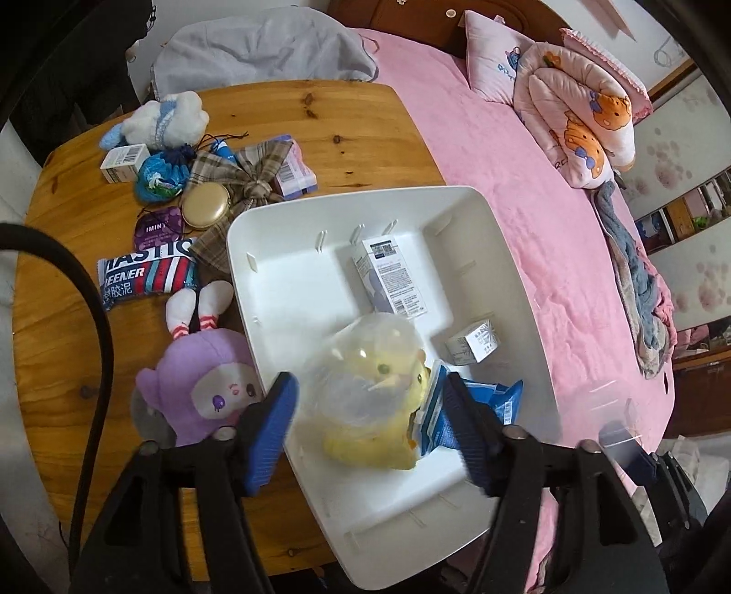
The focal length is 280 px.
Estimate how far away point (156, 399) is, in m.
0.135
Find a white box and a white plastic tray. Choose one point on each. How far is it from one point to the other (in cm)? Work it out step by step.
White box: pixel (392, 291), depth ≈ 24.5 cm
White plastic tray: pixel (387, 524), depth ≈ 21.4 cm
Gap across the image ≈ 22.8 cm
Depth gap = 24.5 - 21.4 = 3.1 cm
Distance = √(gap across the image² + depth gap²) = √(22.8² + 3.1²) = 23.0 cm
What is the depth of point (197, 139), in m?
0.236
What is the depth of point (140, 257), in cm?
18.5
